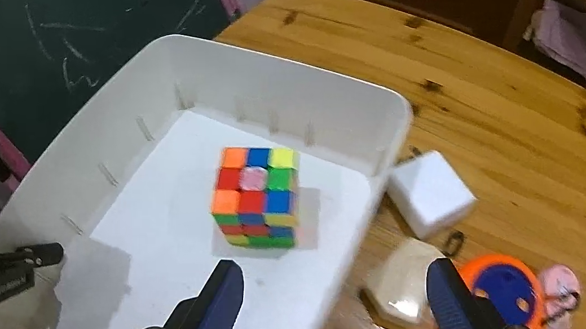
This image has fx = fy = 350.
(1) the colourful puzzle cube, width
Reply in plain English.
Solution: 56 mm or so.
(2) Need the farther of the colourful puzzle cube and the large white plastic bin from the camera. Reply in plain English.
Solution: The farther one is the large white plastic bin.
